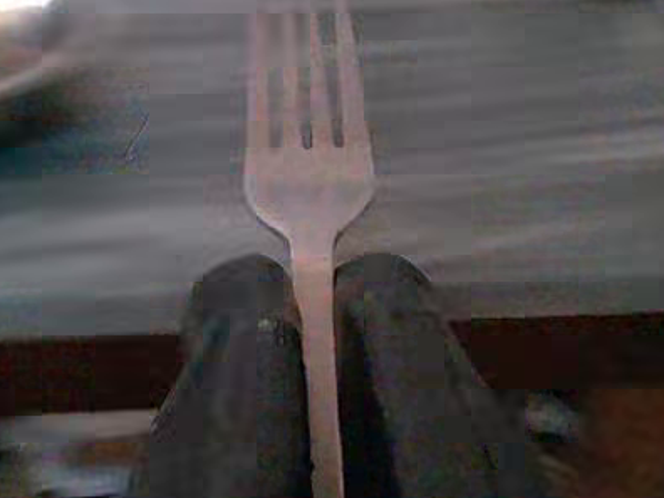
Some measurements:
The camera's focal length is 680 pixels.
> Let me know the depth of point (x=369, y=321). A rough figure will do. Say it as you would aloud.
eight centimetres
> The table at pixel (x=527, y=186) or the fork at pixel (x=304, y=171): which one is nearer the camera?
the fork
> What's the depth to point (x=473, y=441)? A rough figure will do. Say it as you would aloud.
six centimetres
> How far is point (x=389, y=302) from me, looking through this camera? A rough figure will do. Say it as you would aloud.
eight centimetres
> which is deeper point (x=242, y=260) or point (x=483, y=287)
point (x=483, y=287)
